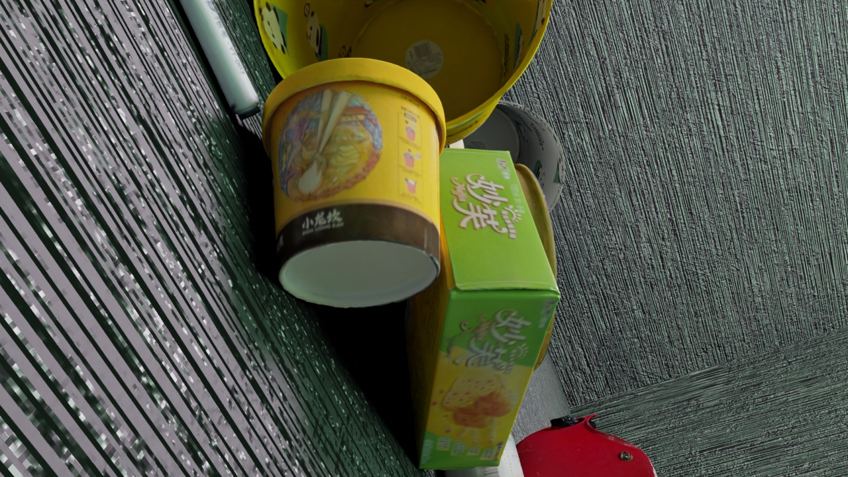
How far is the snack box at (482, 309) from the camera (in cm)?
47.1
